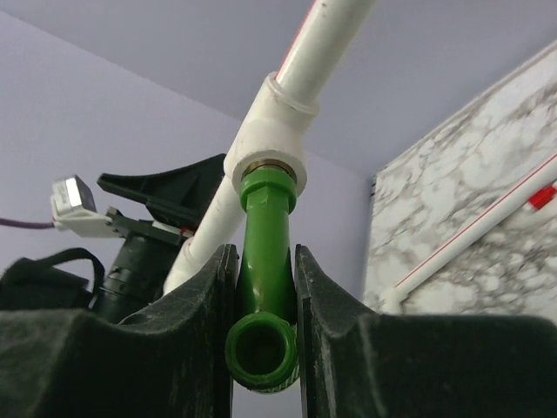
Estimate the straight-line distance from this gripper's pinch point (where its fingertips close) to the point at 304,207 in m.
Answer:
0.661

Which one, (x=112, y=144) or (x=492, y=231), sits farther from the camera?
(x=112, y=144)

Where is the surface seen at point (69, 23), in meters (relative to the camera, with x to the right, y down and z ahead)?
(-0.428, -0.380, 0.679)

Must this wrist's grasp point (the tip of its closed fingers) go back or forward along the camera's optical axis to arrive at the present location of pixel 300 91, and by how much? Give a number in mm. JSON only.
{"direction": "forward", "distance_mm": 21}

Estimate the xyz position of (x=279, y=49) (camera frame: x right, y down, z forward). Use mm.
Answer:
(-3, -302, 633)

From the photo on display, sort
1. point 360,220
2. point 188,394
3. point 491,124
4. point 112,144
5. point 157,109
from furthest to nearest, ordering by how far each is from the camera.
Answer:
1. point 360,220
2. point 157,109
3. point 112,144
4. point 491,124
5. point 188,394

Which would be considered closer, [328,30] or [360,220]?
[328,30]

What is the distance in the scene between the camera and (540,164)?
1.501 ft

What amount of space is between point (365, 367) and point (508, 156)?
58.7 centimetres

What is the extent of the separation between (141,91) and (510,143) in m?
0.711

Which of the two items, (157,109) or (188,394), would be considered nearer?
(188,394)

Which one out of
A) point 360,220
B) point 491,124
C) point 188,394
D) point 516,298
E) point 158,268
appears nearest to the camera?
point 188,394

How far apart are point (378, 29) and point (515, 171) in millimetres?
312

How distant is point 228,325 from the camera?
10.6cm

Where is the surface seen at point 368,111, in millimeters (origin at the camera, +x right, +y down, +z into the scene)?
(185, -211, 723)

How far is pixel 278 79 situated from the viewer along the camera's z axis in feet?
0.565

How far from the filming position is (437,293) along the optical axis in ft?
1.751

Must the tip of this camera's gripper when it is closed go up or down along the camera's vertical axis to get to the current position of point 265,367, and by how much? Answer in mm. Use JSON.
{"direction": "down", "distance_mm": 26}

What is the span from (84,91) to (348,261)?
673mm

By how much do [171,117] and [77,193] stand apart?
464 millimetres

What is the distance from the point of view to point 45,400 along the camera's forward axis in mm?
31

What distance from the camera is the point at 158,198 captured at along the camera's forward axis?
0.986 ft

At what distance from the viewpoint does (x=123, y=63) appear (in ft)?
2.452

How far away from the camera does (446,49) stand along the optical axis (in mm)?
565

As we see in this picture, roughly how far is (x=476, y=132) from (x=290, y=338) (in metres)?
0.626

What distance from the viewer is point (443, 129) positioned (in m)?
0.684

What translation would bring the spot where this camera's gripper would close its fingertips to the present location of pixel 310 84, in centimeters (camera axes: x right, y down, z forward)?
(2.0, -8.3, 1.9)
